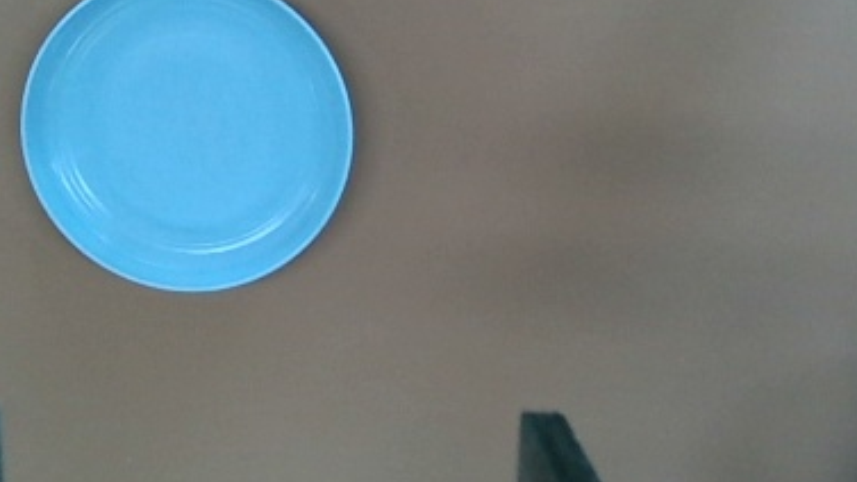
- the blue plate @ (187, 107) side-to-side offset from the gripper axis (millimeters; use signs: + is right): -71
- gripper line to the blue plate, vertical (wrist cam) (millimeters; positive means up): 18
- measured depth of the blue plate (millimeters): 543
